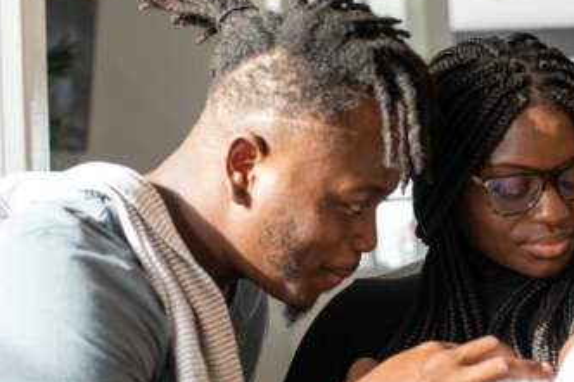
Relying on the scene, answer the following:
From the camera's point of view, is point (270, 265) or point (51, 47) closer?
point (270, 265)

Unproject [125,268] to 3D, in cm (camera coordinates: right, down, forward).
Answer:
(-15, 7, 111)

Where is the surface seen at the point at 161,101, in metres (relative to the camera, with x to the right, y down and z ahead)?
(-0.73, -0.52, 7.04)

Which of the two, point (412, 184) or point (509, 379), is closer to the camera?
point (509, 379)

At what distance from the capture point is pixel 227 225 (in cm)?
127

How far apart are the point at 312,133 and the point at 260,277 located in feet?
0.55

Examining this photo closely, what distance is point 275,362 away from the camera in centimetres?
676

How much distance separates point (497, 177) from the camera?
147cm

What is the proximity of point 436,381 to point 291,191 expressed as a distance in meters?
0.25

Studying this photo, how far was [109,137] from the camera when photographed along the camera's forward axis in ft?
23.1

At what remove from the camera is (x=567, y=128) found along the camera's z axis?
1.48 m

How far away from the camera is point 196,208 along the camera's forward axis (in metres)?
1.29

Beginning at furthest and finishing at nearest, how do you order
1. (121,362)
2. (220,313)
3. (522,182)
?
1. (522,182)
2. (220,313)
3. (121,362)

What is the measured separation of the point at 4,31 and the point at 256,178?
106 cm

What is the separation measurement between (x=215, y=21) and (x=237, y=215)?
29 centimetres

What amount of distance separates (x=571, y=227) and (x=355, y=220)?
1.13ft

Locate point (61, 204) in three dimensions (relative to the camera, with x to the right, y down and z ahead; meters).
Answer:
(-0.23, 0.01, 1.21)

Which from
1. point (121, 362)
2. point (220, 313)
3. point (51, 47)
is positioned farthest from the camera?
point (51, 47)

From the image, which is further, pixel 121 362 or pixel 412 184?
pixel 412 184

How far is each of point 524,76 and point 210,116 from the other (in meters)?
0.42

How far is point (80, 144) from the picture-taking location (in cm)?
650

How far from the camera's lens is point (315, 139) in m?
1.22

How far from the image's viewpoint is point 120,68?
7.06 meters
